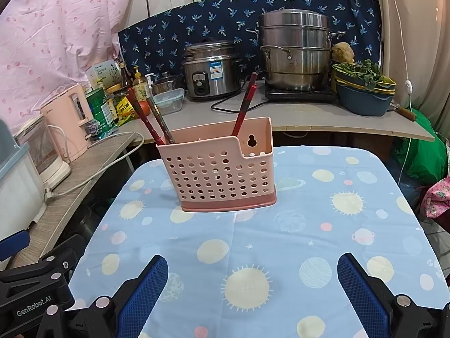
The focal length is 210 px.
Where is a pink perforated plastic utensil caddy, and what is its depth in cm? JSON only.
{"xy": [216, 170], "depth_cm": 33.3}
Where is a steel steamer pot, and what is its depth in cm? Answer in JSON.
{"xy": [294, 37], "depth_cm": 54.9}
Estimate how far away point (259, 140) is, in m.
0.359
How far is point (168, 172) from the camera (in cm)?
34.1
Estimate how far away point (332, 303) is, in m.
0.237
